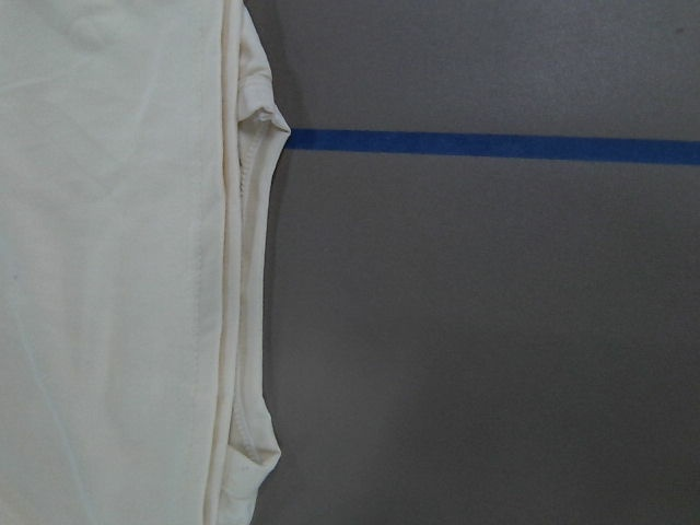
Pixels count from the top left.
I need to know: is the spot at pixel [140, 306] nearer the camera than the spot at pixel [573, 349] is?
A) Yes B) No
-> B
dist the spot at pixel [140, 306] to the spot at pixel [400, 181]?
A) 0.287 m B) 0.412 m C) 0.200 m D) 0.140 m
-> D
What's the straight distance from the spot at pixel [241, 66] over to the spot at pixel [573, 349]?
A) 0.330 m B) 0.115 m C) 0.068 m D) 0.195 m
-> D
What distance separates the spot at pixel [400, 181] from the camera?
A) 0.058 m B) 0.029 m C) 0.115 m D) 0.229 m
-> D
